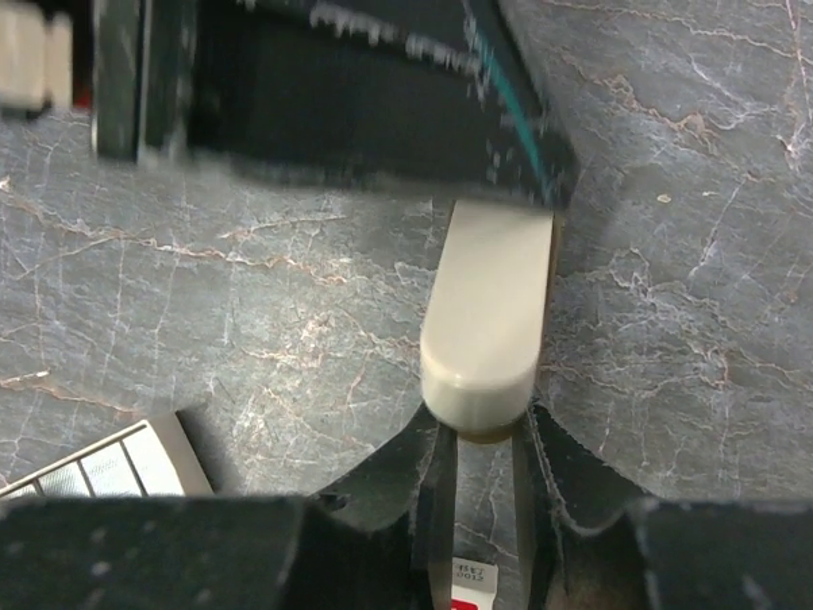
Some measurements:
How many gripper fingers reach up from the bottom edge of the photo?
There are two gripper fingers.

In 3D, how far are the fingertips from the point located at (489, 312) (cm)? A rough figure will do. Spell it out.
Four centimetres

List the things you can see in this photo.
Dark gripper fingers, a cream rounded-end object, a blurry black object with a teal stripe, a cream object with pale panels, a small white and red item, a grey marbled surface

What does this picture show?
A close view of dark gripper fingers at a cream object with a rounded end, above a grey marbled surface with a few other items partly in view.

